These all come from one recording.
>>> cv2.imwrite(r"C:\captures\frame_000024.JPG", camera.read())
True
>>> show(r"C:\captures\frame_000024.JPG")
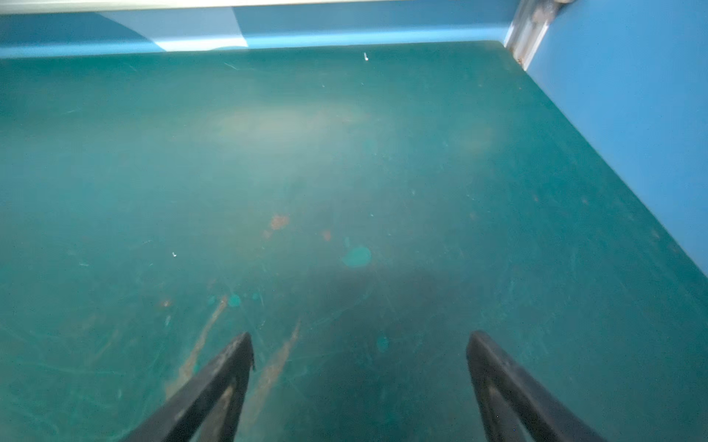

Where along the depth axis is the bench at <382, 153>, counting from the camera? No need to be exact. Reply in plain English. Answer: 233 millimeters, roughly.
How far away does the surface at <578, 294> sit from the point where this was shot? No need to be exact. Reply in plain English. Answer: Maybe 160 millimeters.
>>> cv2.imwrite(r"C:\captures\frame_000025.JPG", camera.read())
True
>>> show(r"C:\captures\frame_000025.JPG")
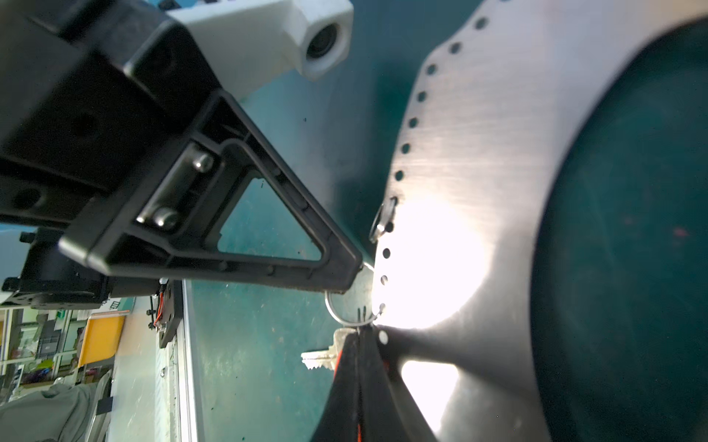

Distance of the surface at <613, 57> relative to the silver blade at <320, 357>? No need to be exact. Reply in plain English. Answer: That's roughly 156 millimeters.
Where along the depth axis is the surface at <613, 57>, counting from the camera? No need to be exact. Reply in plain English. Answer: It's 66 millimeters away.
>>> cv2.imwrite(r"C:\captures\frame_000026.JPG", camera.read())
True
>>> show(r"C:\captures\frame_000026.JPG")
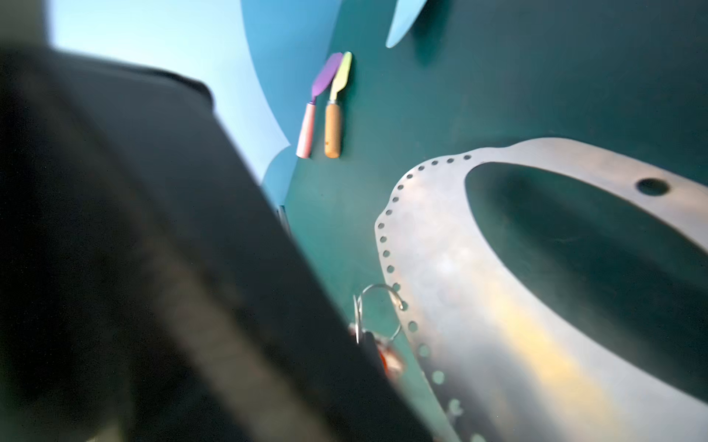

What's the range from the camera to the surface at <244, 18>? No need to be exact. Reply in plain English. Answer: Its depth is about 507 millimeters.
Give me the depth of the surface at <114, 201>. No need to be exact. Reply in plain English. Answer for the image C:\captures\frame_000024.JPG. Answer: Depth: 205 millimeters.
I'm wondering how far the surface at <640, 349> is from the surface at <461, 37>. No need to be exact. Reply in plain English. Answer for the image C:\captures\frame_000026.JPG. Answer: I'd say 213 millimeters.
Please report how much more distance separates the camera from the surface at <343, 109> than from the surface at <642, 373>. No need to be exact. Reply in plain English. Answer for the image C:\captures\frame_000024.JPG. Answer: Approximately 135 millimeters.
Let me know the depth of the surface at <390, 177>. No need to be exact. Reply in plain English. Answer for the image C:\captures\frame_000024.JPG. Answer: Roughly 217 millimeters.
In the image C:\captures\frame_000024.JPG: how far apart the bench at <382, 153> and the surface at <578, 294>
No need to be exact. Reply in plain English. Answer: Roughly 171 millimeters.
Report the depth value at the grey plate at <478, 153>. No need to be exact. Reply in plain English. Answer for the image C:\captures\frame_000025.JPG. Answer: It's 85 millimeters away.
